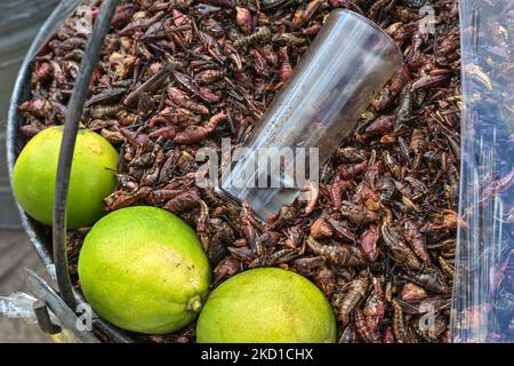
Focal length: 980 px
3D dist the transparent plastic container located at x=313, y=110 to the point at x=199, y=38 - 0.076 m
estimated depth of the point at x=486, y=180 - 0.418 m
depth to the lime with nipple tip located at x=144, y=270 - 0.421 m
